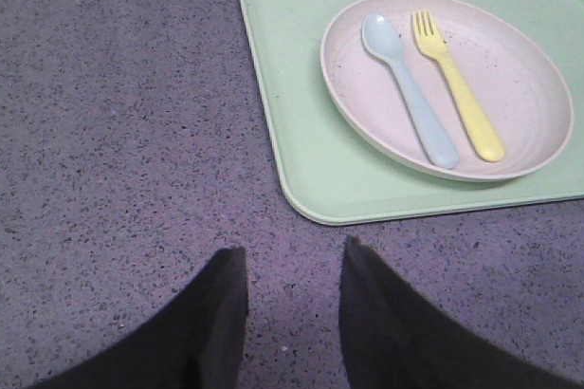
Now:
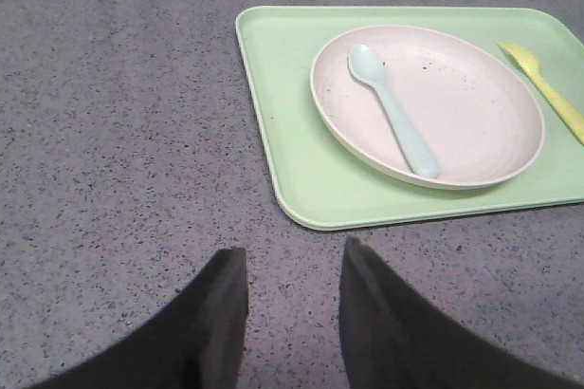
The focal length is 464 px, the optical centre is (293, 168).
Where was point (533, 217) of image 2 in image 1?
[555, 211]
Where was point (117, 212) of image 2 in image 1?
[108, 201]
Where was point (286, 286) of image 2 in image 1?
[291, 285]
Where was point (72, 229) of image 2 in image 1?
[59, 220]
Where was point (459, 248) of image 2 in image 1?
[476, 244]
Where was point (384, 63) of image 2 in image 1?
[400, 35]
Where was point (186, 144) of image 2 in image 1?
[183, 125]
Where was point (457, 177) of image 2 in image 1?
[476, 167]
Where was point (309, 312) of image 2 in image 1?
[316, 315]
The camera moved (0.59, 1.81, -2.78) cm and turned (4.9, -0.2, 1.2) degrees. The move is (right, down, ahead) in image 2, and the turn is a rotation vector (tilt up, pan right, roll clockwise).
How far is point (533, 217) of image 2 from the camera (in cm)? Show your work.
Match in image 1: (555, 211)
Lens distortion: small
Without the rotation = (555, 211) rotated by (-4.9, 0.2, -1.2) degrees = (561, 246)
Disparity in y = 246 - 217 = 29 px
Pixels from centre = 246 - 168 = 78 px
Depth = (focal length * move down - pixels from centre * move ahead) / disparity = (464 * 1.81 - 78 * (-2.78)) / 29 = (839.84 - (-216.84)) / 29 = 1056.68 / 29 = 36.4 cm
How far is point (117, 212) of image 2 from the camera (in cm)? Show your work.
Match in image 1: (108, 201)
Lens distortion: small
Without the rotation = (108, 201) rotated by (-4.9, 0.2, -1.2) degrees = (109, 245)
Disparity in y = 245 - 212 = 33 px
Pixels from centre = 245 - 168 = 77 px
Depth = (focal length * move down - pixels from centre * move ahead) / disparity = (464 * 1.81 - 77 * (-2.78)) / 33 = (839.84 - (-214.06)) / 33 = 1053.9 / 33 = 31.9 cm
